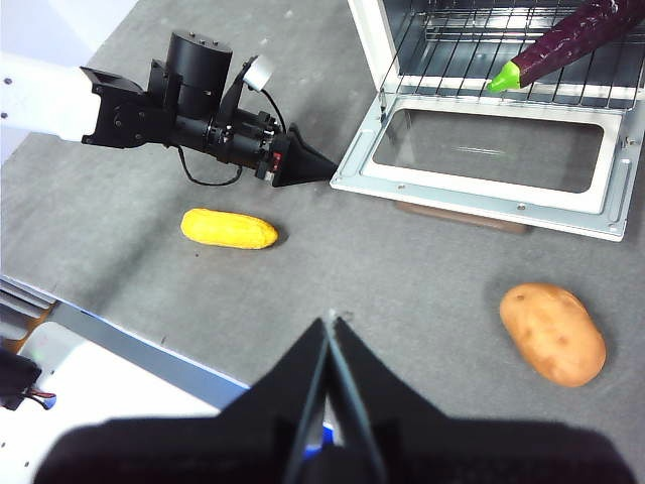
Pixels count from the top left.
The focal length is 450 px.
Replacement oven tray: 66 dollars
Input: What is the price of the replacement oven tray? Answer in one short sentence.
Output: The replacement oven tray costs 66 dollars.
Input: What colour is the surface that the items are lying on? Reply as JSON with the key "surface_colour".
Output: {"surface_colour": "grey"}
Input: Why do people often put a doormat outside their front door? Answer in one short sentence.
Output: It lets people wipe dirt off their shoes before going inside.
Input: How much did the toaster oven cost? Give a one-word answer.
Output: Unknown
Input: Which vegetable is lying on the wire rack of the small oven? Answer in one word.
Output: Eggplant
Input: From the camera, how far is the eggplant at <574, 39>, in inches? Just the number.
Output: 16.8
